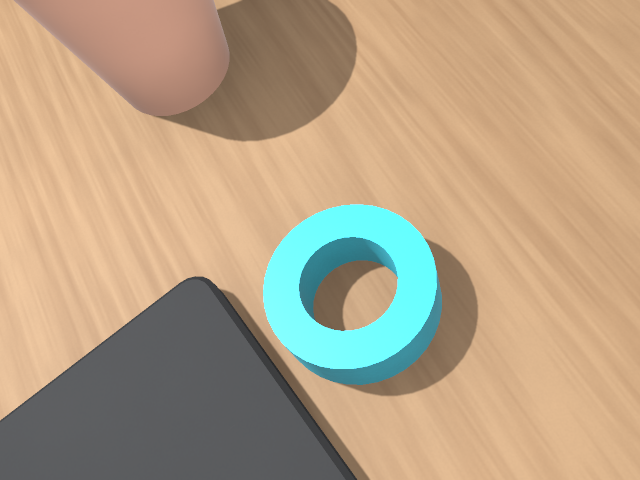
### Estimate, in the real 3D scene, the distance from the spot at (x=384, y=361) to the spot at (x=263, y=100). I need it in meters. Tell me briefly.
The spot at (x=384, y=361) and the spot at (x=263, y=100) sit about 0.128 m from each other.

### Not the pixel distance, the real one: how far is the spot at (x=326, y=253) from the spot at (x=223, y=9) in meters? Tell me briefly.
The Euclidean distance from the spot at (x=326, y=253) to the spot at (x=223, y=9) measures 0.141 m.

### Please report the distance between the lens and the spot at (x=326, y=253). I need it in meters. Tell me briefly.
In this image, the depth of the spot at (x=326, y=253) is roughly 0.237 m.

